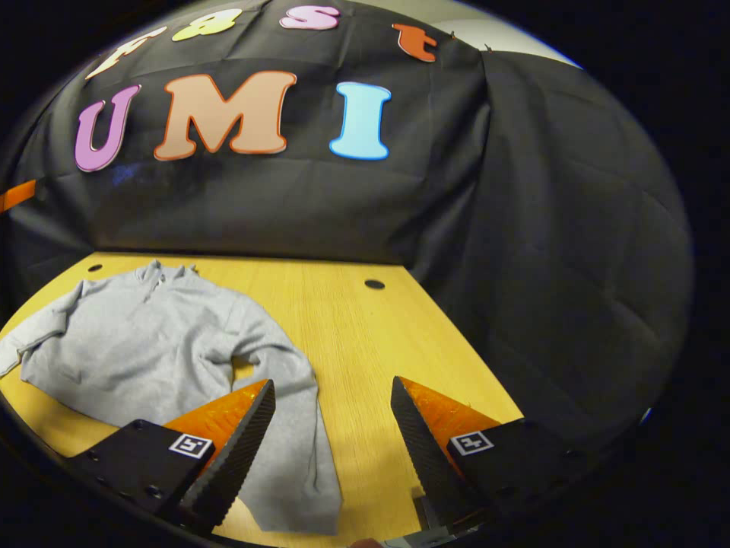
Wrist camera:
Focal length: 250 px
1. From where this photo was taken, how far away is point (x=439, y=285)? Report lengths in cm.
88.2 cm
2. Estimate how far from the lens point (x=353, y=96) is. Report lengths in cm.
55.2 cm
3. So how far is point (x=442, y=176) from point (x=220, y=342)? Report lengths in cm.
80.0 cm
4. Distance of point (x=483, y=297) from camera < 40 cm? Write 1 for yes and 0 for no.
0
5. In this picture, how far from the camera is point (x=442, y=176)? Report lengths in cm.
73.0 cm
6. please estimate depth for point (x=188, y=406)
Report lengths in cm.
20.0 cm
